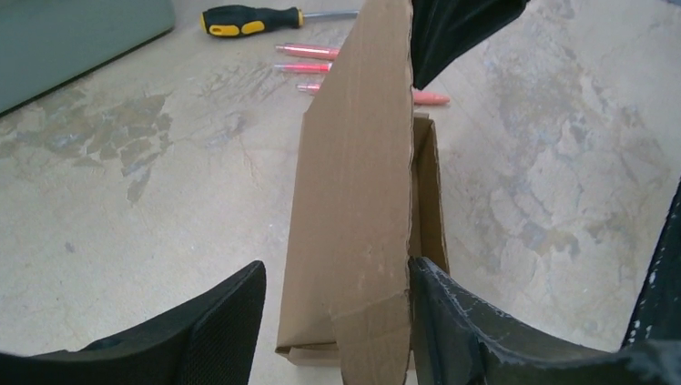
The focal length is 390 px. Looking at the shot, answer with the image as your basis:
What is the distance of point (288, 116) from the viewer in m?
0.368

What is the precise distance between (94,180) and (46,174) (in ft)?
0.133

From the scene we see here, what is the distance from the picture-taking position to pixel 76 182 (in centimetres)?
33.1

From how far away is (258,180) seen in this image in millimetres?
333

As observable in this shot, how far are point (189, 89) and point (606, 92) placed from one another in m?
0.420

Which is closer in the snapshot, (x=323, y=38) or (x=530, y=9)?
(x=323, y=38)

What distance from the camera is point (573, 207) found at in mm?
321

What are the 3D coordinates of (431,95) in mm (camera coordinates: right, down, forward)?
(88, -93, 373)

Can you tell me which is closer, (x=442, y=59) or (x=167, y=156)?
(x=442, y=59)

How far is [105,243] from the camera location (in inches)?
11.97

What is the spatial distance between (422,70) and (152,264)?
9.30 inches

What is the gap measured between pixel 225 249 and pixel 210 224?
26 millimetres

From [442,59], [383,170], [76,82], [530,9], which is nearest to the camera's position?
[383,170]

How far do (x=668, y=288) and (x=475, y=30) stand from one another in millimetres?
247

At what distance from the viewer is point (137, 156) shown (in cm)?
34.5

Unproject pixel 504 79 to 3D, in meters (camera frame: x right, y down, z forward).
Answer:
(0.170, -0.116, 0.396)

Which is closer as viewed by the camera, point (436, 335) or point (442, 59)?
point (436, 335)

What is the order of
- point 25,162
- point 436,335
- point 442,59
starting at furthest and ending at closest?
point 25,162 → point 442,59 → point 436,335

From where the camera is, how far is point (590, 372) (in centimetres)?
4.1

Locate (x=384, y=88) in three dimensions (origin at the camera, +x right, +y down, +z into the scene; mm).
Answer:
(20, -45, 171)

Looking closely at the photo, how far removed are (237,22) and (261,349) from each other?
314mm

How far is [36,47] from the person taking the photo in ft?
1.115

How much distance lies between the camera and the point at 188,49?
412mm
